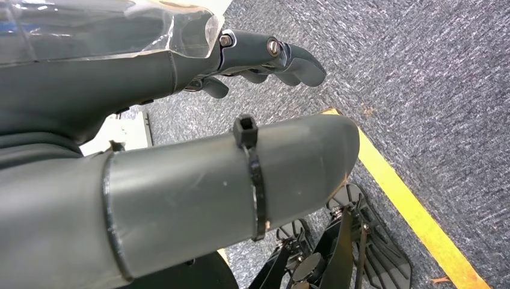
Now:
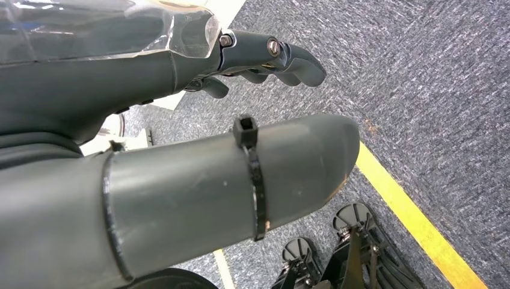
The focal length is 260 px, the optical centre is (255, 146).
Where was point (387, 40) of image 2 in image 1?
[385, 23]
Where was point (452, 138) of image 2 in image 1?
[444, 121]
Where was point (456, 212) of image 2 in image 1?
[444, 192]
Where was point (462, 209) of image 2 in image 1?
[450, 190]
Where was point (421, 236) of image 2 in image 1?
[410, 215]
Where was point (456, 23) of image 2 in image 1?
[454, 7]
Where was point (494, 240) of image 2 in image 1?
[478, 218]
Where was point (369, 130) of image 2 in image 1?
[364, 113]
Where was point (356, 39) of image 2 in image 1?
[355, 22]
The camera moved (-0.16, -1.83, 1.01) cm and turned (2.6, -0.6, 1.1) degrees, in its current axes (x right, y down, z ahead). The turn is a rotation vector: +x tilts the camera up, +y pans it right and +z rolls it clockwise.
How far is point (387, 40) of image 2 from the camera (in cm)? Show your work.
Match in image 1: (385, 23)
Lens distortion: small
Corrected for the turn = (385, 23) rotated by (-2.6, 0.6, -1.1) degrees = (383, 34)
Disparity in y = 34 - 40 = -6 px, too small to triangulate
Depth by eye: about 63.6 cm
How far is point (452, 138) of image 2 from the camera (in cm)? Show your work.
Match in image 1: (444, 121)
Lens distortion: small
Corrected for the turn = (444, 121) rotated by (-2.6, 0.6, -1.1) degrees = (447, 129)
Disparity in y = 129 - 138 = -9 px, too small to triangulate
Depth by eye: about 51.9 cm
